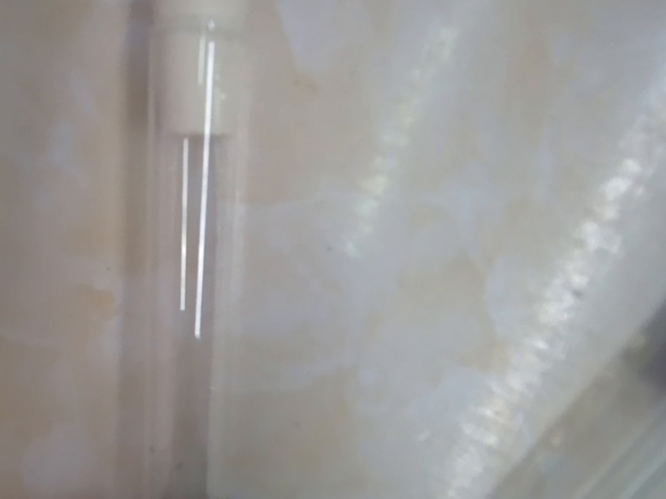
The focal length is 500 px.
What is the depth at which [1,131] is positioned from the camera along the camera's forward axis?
75 mm

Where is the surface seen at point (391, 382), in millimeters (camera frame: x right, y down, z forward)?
(9, 21, 91)

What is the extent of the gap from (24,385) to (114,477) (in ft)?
0.081

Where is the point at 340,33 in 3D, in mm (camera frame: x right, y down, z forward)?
(0, -31, 80)

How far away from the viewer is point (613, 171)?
0.089 metres

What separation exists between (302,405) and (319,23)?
0.059 meters

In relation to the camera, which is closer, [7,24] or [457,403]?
[7,24]

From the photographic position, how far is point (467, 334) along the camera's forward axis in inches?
3.59

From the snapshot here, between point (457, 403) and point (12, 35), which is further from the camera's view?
point (457, 403)

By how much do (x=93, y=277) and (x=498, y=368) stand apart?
0.070 meters

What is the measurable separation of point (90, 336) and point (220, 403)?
0.088ft

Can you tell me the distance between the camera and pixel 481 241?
0.291ft

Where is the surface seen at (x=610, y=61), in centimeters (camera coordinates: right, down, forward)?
(3.7, -2.5, 8.6)

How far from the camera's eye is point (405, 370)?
91 millimetres

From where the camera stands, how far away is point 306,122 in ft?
0.269

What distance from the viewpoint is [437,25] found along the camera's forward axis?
82 millimetres

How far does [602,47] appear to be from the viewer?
8.6 centimetres

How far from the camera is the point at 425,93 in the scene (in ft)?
0.275

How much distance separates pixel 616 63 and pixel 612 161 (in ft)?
0.042

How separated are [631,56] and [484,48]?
0.019 metres
